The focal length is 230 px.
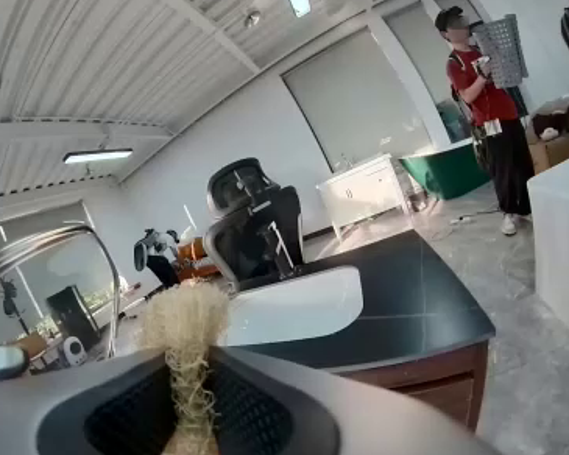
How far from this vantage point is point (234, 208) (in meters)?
0.895

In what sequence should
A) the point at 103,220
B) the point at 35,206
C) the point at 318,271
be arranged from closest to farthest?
1. the point at 318,271
2. the point at 35,206
3. the point at 103,220

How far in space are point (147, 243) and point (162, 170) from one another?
168.8 cm

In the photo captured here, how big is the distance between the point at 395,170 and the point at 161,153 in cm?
382.9

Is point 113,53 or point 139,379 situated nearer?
point 139,379

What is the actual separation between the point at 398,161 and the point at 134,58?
3.303 meters

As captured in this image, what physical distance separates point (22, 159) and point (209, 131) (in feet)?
9.639

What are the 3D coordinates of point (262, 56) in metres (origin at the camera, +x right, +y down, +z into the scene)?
(-0.160, -2.518, 3.111)

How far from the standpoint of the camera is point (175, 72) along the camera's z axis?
2383 millimetres

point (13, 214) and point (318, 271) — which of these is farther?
point (13, 214)

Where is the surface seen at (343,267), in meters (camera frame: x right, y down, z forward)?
(0.168, 0.109, 0.682)

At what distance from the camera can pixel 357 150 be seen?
349.4 cm

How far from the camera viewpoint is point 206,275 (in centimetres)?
376.0

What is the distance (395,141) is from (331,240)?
5.538 ft

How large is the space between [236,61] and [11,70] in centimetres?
274.5

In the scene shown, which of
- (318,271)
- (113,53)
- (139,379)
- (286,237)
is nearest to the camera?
(139,379)

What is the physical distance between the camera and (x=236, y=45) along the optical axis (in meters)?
2.391

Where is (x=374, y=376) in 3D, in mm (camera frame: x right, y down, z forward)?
(138, 202, 310)

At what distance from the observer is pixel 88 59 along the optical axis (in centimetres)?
134.1

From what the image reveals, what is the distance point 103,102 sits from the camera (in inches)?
78.58

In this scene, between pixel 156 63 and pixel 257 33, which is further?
pixel 257 33

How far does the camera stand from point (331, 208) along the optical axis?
10.980ft

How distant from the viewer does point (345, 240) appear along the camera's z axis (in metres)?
3.295
